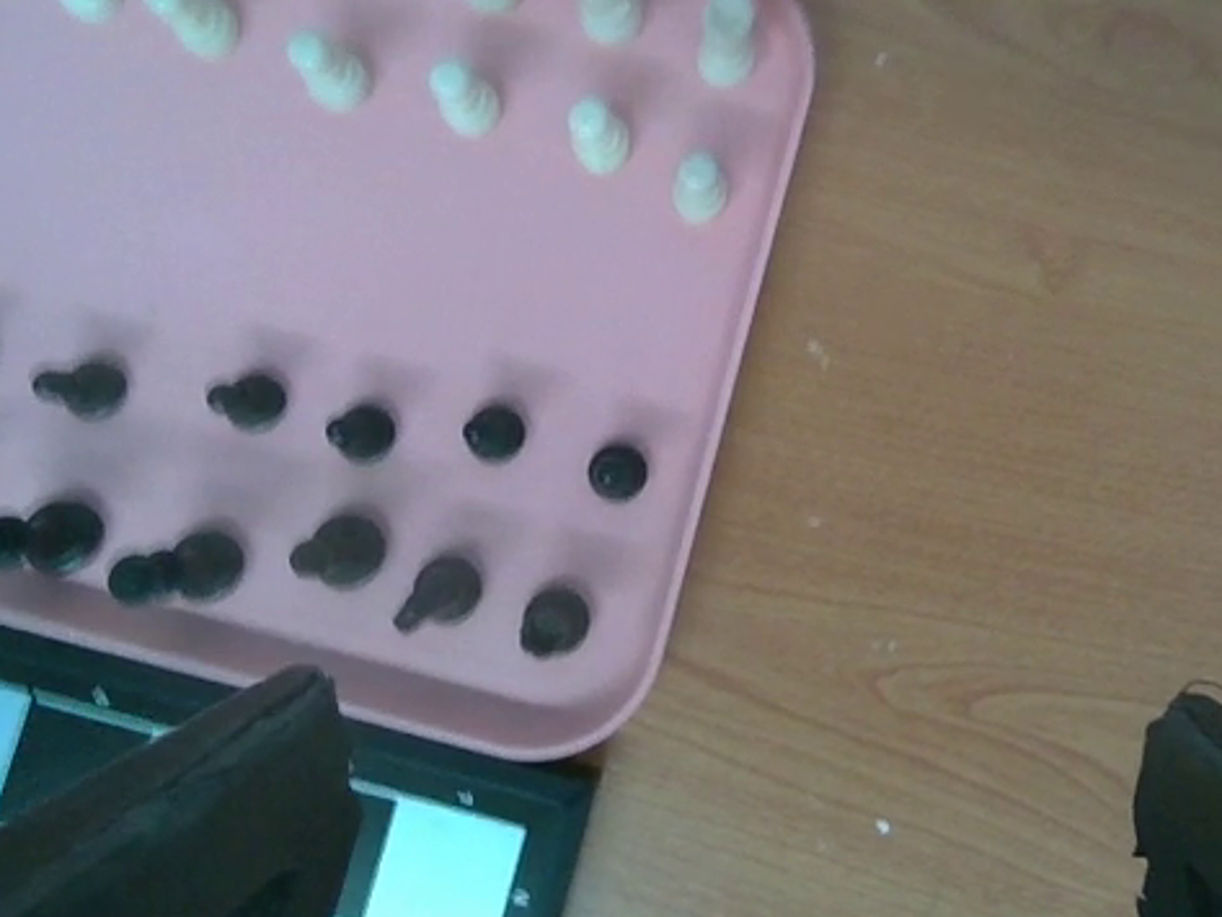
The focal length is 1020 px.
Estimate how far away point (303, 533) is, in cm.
27.0
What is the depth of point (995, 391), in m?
0.282
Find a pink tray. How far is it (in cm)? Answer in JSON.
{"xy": [130, 200], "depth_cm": 27.6}
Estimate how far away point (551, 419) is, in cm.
27.5
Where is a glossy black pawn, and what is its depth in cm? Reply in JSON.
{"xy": [342, 556], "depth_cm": 25.8}
